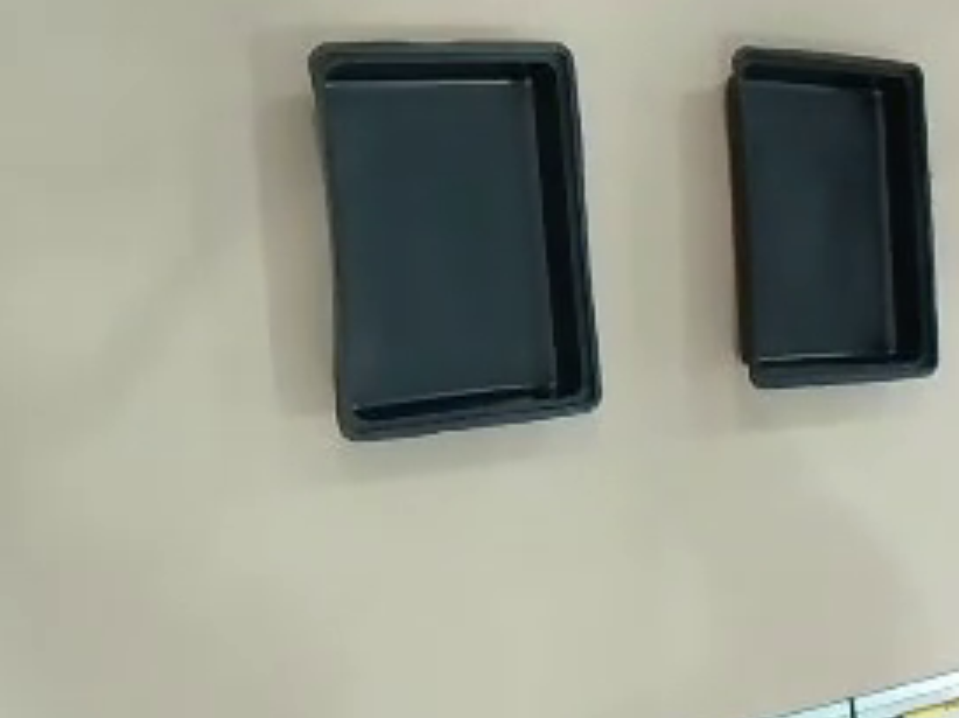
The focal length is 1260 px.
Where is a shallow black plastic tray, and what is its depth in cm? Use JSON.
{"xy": [449, 141], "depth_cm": 63.2}
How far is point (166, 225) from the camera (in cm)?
58.3
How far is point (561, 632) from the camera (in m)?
0.68
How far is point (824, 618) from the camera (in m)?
0.74
